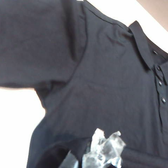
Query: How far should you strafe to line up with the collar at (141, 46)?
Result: 10.6 centimetres to the right.
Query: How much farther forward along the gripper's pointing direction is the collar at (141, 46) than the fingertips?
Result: About 30.7 centimetres.
